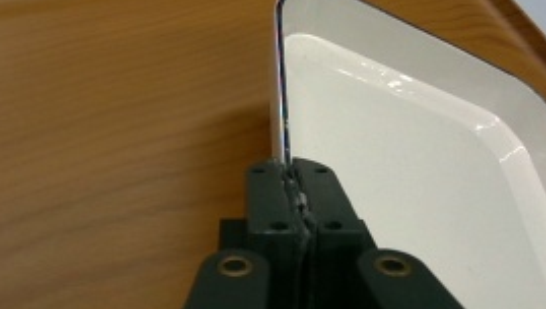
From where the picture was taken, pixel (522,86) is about 0.207 metres away.
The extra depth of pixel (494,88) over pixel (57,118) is 0.055 metres.
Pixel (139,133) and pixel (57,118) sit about 0.028 metres from each other.
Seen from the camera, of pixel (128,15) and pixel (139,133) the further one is pixel (128,15).
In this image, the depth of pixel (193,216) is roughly 0.155 metres.
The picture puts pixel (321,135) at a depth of 0.167 metres.
